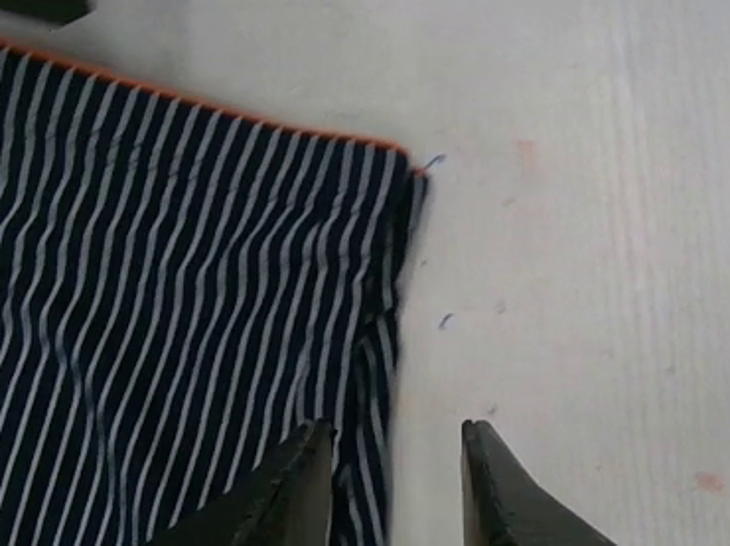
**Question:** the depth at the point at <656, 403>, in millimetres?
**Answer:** Around 229 mm.

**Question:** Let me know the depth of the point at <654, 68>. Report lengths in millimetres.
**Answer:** Around 239 mm.

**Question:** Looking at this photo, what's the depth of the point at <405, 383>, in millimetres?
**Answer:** Around 240 mm.

